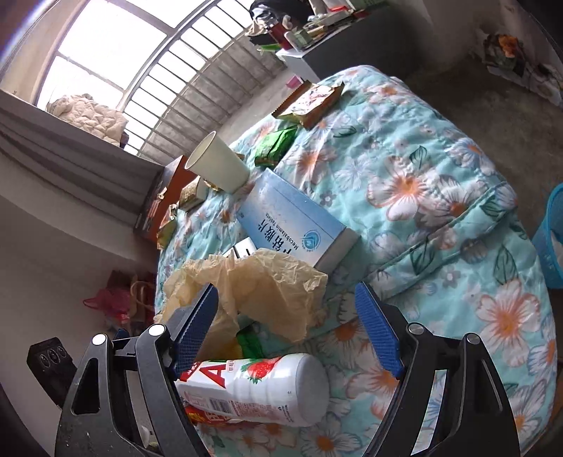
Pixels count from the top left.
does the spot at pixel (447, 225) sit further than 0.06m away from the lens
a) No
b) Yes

b

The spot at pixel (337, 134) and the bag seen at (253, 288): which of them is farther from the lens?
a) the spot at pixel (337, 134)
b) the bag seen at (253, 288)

a

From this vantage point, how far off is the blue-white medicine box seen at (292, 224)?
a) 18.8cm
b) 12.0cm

a

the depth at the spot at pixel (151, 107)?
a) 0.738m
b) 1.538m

b

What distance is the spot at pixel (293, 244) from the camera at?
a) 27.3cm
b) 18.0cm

b

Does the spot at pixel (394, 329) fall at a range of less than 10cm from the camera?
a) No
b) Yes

b

